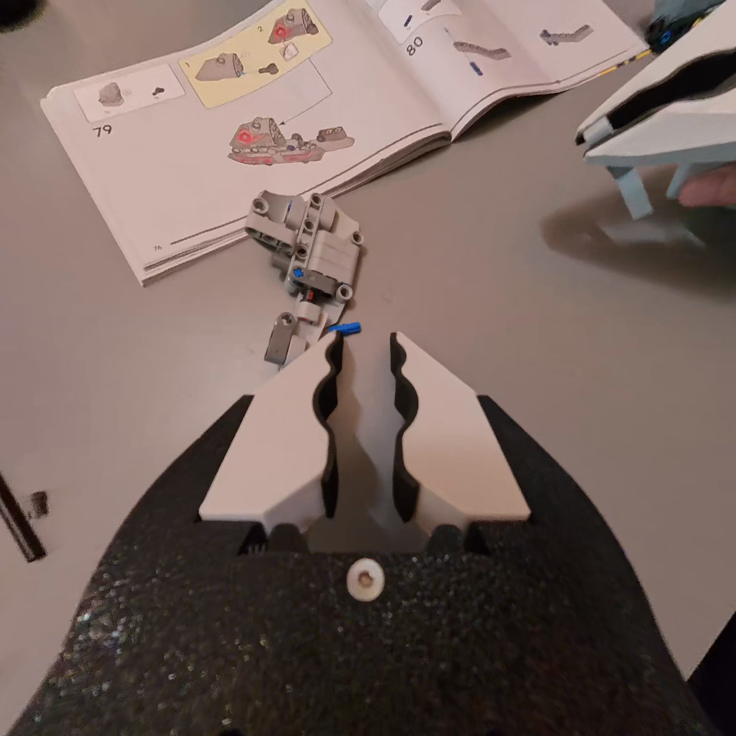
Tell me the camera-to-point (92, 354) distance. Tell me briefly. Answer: Its depth is about 144 mm.
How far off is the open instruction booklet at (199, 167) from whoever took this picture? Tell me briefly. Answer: The camera is 169 mm from the open instruction booklet at (199, 167).
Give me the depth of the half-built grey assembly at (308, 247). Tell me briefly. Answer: 158 mm, roughly.
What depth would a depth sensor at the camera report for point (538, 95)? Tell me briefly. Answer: The camera is 211 mm from point (538, 95).
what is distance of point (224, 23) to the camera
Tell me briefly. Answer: I'd say 196 mm.
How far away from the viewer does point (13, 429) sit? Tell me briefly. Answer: About 133 mm from the camera.
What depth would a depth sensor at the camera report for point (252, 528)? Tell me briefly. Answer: Close to 62 mm.
